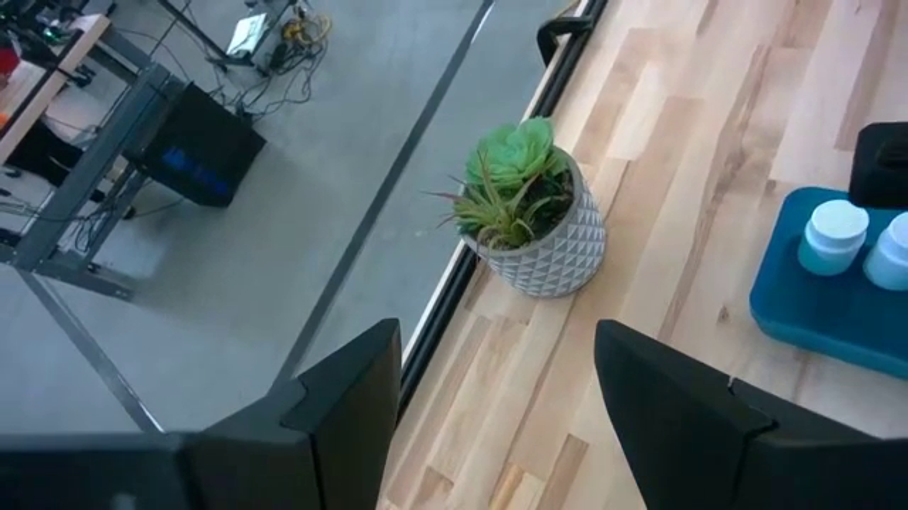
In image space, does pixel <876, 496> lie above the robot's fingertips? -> no
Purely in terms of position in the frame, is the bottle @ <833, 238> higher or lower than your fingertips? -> higher
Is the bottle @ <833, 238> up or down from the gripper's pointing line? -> down
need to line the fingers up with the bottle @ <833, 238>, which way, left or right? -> right
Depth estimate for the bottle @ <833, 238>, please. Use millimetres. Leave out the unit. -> 362
